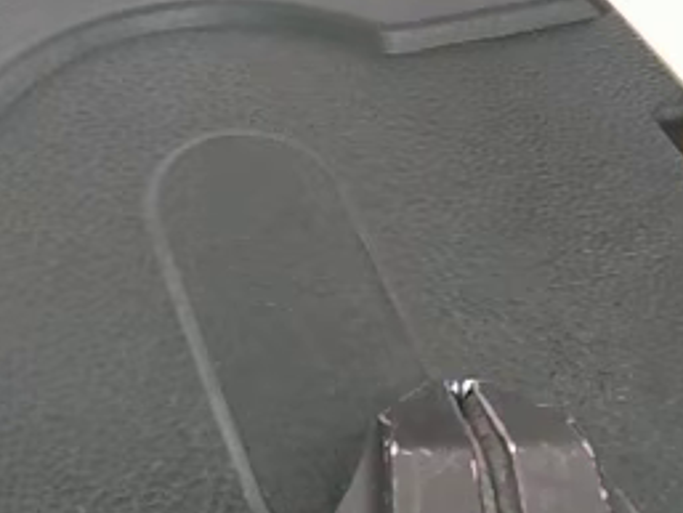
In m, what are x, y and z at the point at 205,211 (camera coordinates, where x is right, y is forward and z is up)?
(-0.015, 0.122, 0.005)

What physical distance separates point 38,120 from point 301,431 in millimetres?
55

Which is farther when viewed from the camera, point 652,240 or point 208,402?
point 652,240

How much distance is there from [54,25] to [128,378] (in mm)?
59

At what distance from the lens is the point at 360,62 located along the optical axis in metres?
0.145

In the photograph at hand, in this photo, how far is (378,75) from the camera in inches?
5.63

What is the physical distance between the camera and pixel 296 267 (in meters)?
0.117

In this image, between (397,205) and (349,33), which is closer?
(397,205)

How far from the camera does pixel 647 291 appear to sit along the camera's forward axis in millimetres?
120

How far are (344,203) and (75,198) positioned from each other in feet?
0.100

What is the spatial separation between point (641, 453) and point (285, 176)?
5.3 centimetres

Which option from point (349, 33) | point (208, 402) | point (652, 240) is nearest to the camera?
point (208, 402)

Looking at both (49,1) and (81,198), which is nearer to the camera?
(81,198)

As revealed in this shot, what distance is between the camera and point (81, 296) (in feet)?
0.366

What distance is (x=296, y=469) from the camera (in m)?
0.098

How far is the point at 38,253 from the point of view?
117 mm

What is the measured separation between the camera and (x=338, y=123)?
0.445 feet

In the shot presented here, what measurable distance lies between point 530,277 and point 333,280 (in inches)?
0.88

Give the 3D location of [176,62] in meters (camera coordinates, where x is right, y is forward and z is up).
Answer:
(-0.021, 0.141, 0.025)

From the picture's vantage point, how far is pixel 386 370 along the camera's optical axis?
10.6 centimetres

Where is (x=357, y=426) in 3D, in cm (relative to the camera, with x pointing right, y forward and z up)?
(0.2, 10.2, -1.7)

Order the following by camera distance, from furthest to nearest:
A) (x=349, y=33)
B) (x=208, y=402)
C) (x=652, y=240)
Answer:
1. (x=349, y=33)
2. (x=652, y=240)
3. (x=208, y=402)
